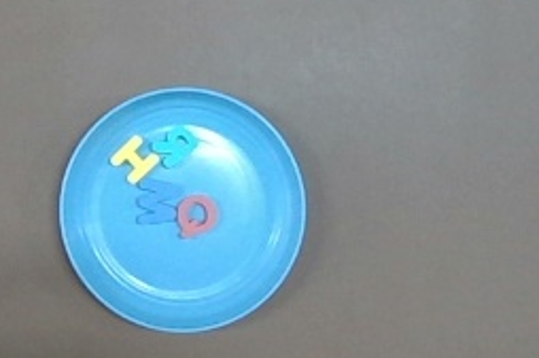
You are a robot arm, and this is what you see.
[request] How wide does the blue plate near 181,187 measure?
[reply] 19.6 centimeters.
